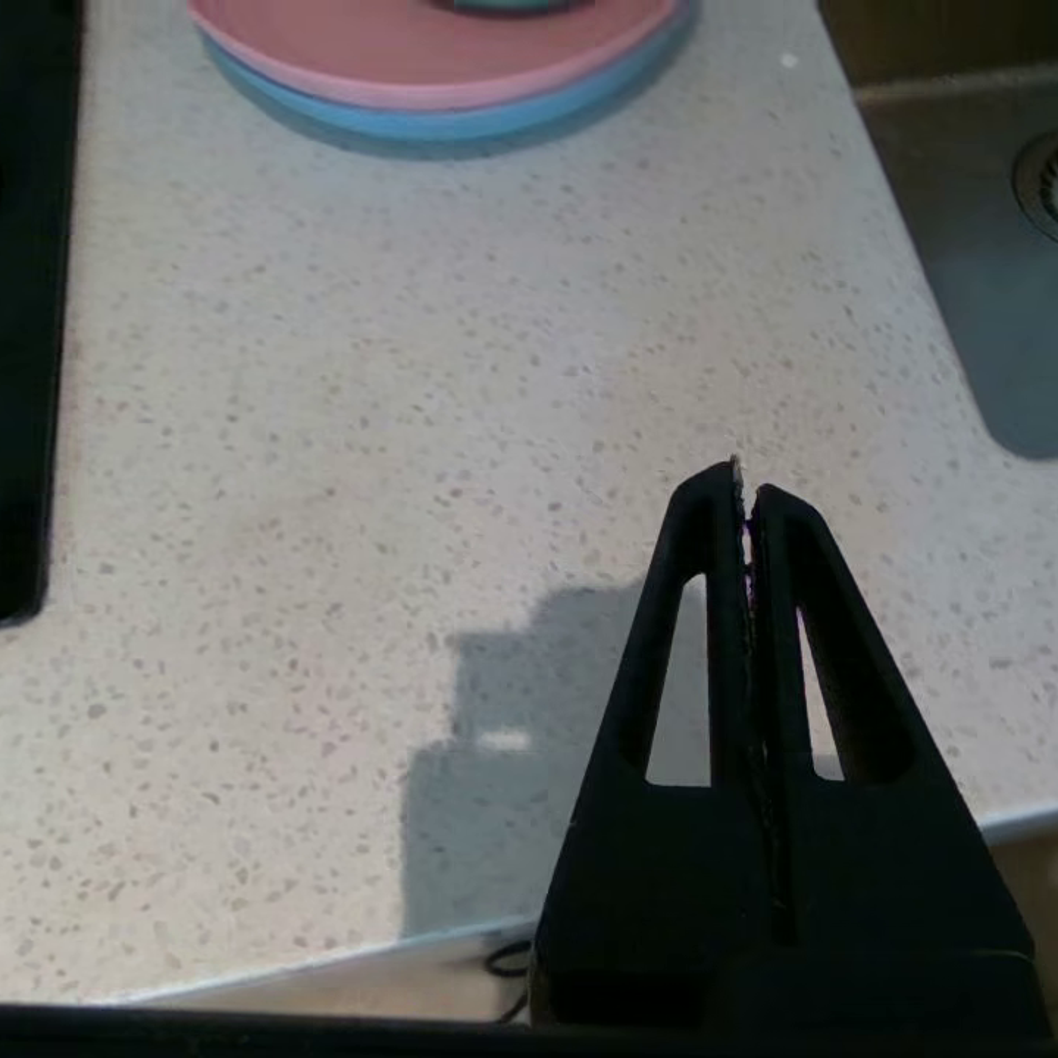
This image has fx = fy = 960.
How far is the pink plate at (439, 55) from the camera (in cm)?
34.1
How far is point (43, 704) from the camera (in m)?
0.273
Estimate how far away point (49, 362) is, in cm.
32.0
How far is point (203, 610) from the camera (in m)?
0.286
